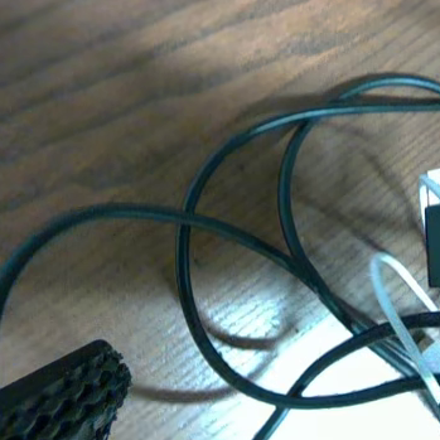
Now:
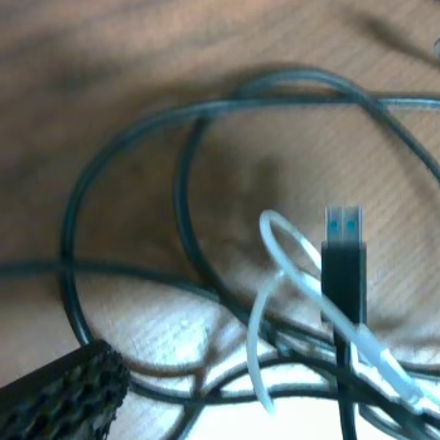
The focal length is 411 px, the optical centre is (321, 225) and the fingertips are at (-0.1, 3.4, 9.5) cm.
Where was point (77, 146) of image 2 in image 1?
[189, 149]
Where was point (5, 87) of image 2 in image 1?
[128, 94]
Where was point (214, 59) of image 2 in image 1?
[318, 67]
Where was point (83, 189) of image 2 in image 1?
[206, 177]
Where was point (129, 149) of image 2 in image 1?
[236, 151]
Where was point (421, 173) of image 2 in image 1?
out of view
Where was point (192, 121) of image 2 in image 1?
[296, 125]
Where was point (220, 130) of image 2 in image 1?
[322, 133]
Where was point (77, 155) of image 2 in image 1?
[189, 156]
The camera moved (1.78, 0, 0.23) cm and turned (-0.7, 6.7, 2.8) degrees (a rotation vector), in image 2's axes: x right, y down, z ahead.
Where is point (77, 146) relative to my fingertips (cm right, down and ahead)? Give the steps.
In image 1: (189, 149)
Lens distortion: small
Without the rotation = (189, 149) rotated by (0.7, -6.7, -2.8) degrees = (129, 148)
Disparity in x = 129 - 77 = 52 px
Pixels from centre = 129 - 321 = -192 px
Depth = (focal length * move right - pixels from centre * move ahead) / disparity = (411 * 1.78 - (-192) * 0.23) / 52 = (731.58 - (-44.16)) / 52 = 775.74 / 52 = 14.9 cm
Right of the camera = (x - centre x) * depth / focal length = (77 - 321) * 14.9 / 411 = -8.8 cm
Down from the camera = (y - centre y) * depth / focal length = (146 - 225) * 14.9 / 411 = -2.9 cm
Offset = (right, down, depth) - fingertips = (-8.8, -2.9, 14.9) - (-0.1, 3.4, 9.5) = (-8.7, -6.3, 5.4) cm
Would closing now pinch that exact spot? no
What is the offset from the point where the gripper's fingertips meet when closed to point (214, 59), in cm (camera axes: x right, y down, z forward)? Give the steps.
In image 1: (318, 67)
Lens distortion: small
Without the rotation = (318, 67) rotated by (0.7, -6.7, -2.8) degrees = (262, 61)
Disparity in x = 262 - 214 = 48 px
Pixels from centre = 262 - 321 = -59 px
Depth = (focal length * move right - pixels from centre * move ahead) / disparity = (411 * 1.78 - (-59) * 0.23) / 48 = (731.58 - (-13.57)) / 48 = 745.15 / 48 = 15.5 cm
Right of the camera = (x - centre x) * depth / focal length = (214 - 321) * 15.5 / 411 = -4.0 cm
Down from the camera = (y - centre y) * depth / focal length = (59 - 225) * 15.5 / 411 = -6.3 cm
Offset = (right, down, depth) - fingertips = (-4.0, -6.3, 15.5) - (-0.1, 3.4, 9.5) = (-3.9, -9.7, 6.0) cm
Would closing now pinch that exact spot? no
